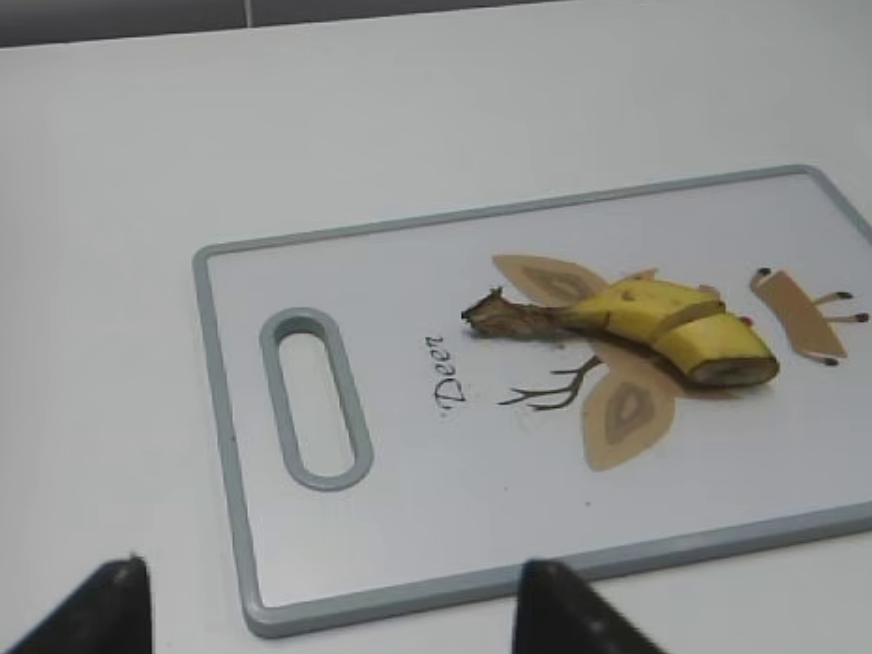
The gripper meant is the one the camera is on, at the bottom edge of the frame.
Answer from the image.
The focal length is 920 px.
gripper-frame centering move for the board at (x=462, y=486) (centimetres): right by 6.0 / down by 10.9
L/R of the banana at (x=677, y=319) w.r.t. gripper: right
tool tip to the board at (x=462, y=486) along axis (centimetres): 25.8
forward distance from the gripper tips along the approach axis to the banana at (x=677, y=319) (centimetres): 30.9
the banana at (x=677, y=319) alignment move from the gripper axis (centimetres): right by 16.3 / down by 4.9
